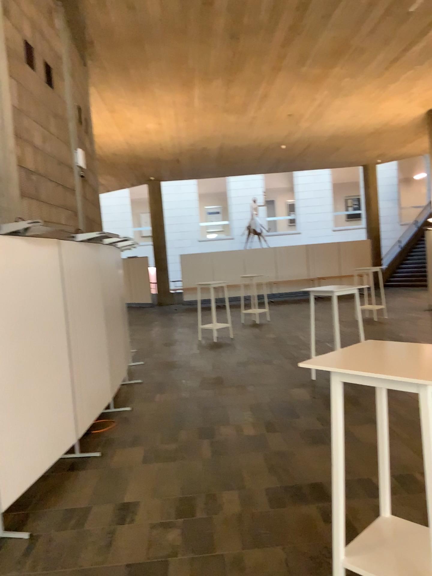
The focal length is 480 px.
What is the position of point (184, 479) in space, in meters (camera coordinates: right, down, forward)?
(-0.23, 1.48, 3.58)

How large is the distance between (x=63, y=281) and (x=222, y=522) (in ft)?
7.92

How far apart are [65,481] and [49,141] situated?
3.26 metres

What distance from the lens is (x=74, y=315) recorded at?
4449 mm

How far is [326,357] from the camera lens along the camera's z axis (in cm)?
204

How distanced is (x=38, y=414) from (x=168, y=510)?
1211mm

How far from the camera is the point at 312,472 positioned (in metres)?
3.51

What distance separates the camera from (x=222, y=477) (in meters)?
3.57

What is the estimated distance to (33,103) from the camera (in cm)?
447

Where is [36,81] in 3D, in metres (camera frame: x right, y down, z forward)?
(-1.70, -1.91, 4.55)

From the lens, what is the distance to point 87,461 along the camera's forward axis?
13.3 ft

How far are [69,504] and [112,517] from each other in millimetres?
407

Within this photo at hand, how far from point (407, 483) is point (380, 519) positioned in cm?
102

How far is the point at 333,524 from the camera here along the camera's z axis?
203 centimetres

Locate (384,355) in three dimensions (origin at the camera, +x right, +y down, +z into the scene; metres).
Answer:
(0.74, 0.32, 2.08)

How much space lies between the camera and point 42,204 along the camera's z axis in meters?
4.56

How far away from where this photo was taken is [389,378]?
180 centimetres
